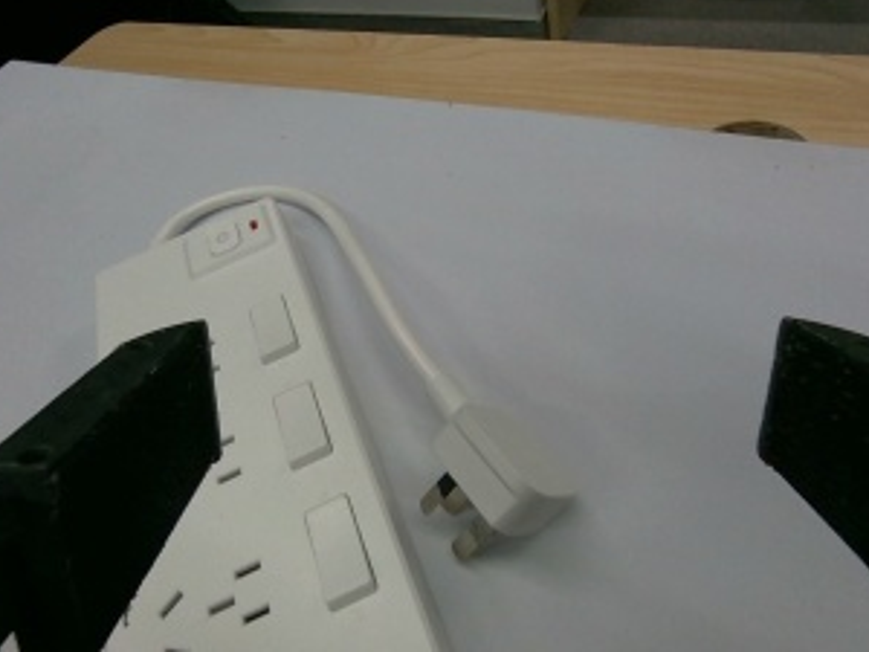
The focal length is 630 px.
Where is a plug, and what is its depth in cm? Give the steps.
Location: (505, 482)
Edge pixels: (447, 428), (527, 535)
Apparent size = sqrt((527 - 447)^2 + (535 - 428)^2) = 134 px
Actual size: about 3.6 cm
Distance = focal length * actual size / apparent size = 630 * 3.6 / 134 = 16.9 cm
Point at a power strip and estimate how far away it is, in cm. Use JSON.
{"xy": [285, 572], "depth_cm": 17.3}
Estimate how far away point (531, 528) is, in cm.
17.3
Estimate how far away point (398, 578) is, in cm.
16.5
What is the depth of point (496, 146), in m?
0.305
